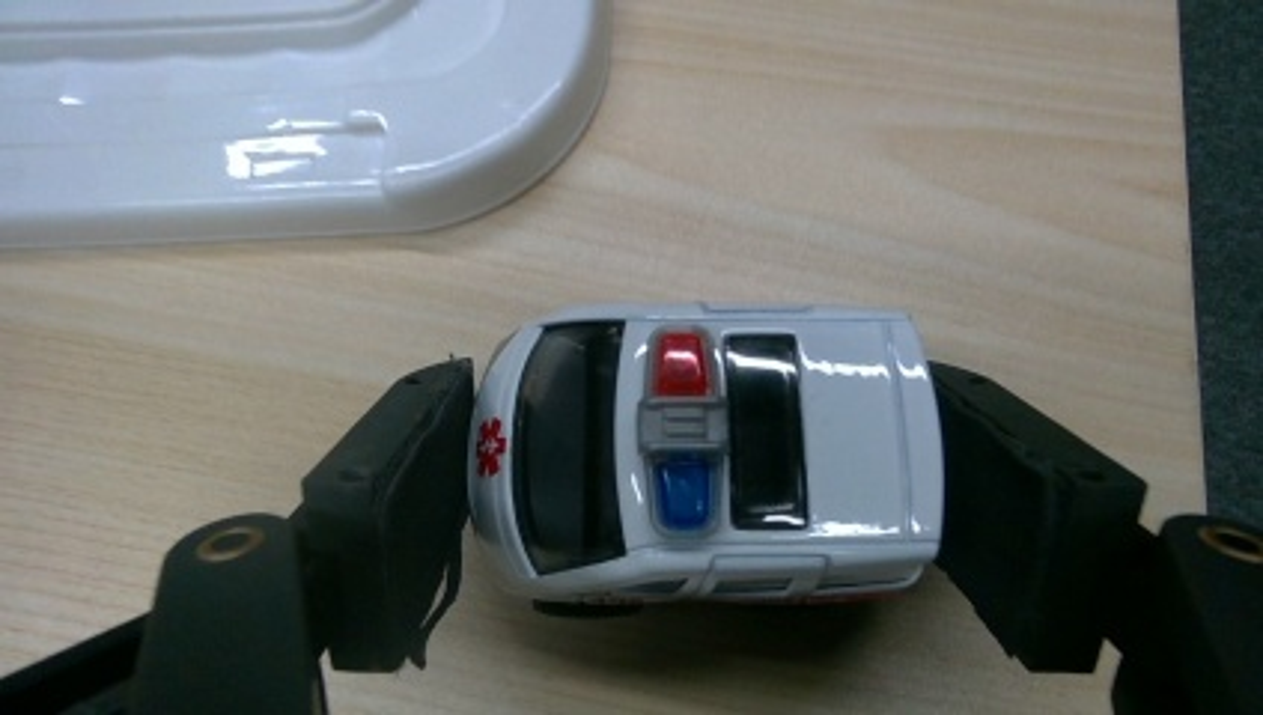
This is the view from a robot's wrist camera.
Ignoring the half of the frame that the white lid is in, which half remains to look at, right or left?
right
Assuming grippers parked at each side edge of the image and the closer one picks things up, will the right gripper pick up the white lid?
no
